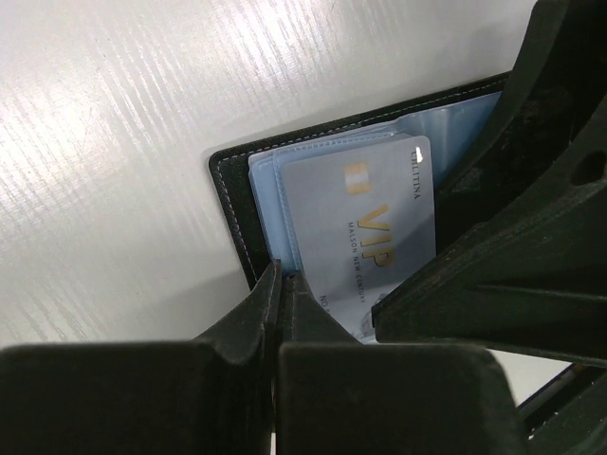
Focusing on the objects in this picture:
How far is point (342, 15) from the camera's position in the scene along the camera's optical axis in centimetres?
14.1

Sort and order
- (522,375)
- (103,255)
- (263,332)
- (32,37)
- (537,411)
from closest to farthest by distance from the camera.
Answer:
(263,332) < (32,37) < (103,255) < (522,375) < (537,411)

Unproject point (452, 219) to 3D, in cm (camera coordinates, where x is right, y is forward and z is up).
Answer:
(5.8, 14.5, 0.5)

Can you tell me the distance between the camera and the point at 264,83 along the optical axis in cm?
13.6

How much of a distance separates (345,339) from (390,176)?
7.9 cm

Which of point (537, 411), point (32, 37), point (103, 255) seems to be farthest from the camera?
point (537, 411)

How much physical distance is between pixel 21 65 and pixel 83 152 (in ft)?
0.094

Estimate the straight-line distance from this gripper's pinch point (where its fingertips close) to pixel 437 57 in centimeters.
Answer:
11.4

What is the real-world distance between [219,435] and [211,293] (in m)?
0.101

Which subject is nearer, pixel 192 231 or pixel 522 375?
pixel 192 231

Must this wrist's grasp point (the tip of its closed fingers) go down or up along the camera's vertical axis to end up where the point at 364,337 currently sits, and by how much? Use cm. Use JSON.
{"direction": "down", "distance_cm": 2.9}

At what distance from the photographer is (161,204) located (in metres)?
0.133

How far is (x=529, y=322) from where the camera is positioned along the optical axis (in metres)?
0.118

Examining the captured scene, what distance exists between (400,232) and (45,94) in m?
0.130

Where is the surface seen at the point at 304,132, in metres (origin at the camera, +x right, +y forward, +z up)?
(0.000, 0.144, 0.039)

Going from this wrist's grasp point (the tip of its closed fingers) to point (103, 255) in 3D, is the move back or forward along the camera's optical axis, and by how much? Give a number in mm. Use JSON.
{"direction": "back", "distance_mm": 19}

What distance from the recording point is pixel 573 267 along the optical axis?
0.107 metres

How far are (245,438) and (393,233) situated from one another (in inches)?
4.06

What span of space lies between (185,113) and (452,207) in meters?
0.105

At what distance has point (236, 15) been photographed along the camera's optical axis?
12.8cm

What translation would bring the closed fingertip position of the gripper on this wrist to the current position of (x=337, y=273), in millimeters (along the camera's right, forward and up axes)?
(19, 3, 2)

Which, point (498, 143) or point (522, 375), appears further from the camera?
point (522, 375)

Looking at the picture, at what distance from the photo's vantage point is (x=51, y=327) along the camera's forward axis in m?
0.129

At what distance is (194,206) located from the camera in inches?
5.41

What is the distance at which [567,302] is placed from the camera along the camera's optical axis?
0.360 feet

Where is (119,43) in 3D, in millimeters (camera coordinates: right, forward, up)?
(-60, 118, 61)
